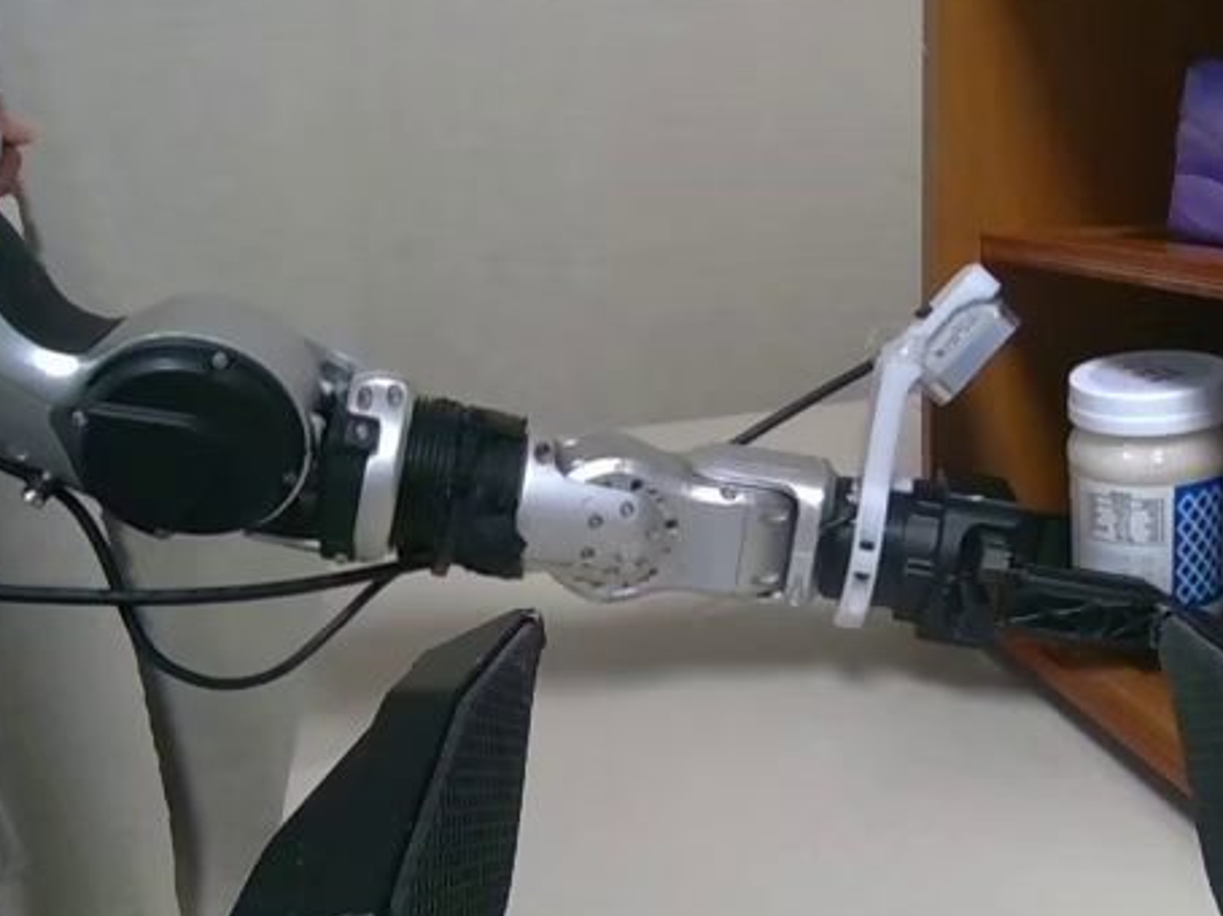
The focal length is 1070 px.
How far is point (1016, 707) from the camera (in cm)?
38.1
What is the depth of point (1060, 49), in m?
0.363
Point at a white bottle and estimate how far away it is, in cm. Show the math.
Position in the image: (1151, 437)
Edge pixels: (1151, 351), (1151, 583)
Size in pixels = 583 − 351 = 232 px
Physical size ≈ 7.6 cm
Depth = focal length × physical size / size in pixels = 1070 × 7.6 / 232 = 35.1 cm
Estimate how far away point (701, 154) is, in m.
0.874
